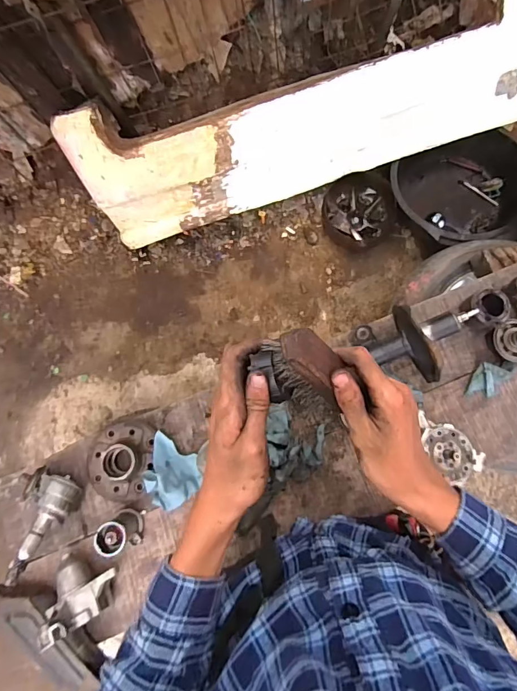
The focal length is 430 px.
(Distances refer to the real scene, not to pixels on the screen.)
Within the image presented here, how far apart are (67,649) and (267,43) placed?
1.54 m

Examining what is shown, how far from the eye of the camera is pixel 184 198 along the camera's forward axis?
1.26 meters

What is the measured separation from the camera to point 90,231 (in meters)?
1.45

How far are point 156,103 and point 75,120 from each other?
0.38 meters

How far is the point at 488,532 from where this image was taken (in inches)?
14.07

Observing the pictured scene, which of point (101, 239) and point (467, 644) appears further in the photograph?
point (101, 239)

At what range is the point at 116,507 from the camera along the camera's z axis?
2.862 feet

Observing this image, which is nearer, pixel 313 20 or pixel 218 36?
pixel 218 36

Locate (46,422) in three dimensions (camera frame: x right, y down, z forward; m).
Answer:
(-0.634, 0.218, 1.384)

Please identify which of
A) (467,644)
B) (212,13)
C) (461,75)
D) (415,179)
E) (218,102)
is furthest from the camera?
(415,179)

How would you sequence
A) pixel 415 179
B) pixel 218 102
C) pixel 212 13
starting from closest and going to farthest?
pixel 212 13 < pixel 218 102 < pixel 415 179

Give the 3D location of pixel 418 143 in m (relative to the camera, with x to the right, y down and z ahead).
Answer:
(0.514, -0.648, 1.285)

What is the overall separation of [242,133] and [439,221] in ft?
2.25

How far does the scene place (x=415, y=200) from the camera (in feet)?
5.05

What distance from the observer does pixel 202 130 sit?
110.8cm

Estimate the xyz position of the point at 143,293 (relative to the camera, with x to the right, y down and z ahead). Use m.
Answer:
(-0.378, -0.183, 1.451)

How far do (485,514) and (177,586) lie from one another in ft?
0.82

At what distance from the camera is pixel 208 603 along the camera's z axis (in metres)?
0.37

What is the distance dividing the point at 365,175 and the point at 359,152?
0.375 feet

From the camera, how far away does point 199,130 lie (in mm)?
1107

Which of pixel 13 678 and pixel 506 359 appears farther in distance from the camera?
pixel 13 678

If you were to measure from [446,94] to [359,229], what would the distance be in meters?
0.48

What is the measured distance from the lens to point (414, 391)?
0.88 meters
